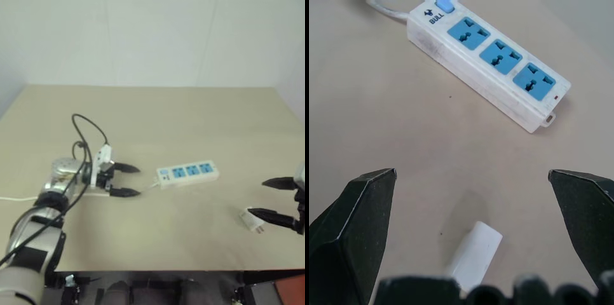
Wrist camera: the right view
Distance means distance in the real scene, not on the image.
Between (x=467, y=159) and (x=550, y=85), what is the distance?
0.355 feet

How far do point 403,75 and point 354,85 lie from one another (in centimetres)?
4.9

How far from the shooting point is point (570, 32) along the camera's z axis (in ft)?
1.10

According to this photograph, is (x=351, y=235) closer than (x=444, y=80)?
Yes

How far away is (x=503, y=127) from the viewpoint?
25.8 centimetres

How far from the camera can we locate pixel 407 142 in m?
0.23

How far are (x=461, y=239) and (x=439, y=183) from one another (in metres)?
0.05

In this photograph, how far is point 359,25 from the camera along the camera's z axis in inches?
10.60

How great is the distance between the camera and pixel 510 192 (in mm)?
233

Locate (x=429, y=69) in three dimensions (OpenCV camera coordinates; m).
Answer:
(-0.034, -0.089, 0.267)

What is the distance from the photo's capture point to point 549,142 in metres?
0.26

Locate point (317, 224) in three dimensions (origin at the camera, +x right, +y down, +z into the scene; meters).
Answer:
(-0.035, 0.018, 0.060)

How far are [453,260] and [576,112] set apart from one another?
0.681 feet

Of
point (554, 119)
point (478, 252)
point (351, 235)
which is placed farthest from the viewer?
point (554, 119)

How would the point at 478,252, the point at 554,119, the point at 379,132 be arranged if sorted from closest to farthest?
the point at 478,252 → the point at 379,132 → the point at 554,119

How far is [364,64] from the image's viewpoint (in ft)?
0.83

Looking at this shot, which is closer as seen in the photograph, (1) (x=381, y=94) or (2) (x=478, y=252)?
(2) (x=478, y=252)

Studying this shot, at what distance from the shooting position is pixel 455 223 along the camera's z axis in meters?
0.21

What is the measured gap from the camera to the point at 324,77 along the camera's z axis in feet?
0.78

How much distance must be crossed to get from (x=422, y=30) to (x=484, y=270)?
224 millimetres

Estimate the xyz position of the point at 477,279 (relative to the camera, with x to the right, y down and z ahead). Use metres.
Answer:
(0.011, 0.087, 0.170)

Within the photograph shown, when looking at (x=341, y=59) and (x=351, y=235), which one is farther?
(x=341, y=59)

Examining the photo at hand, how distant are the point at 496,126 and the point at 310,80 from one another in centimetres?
18.7
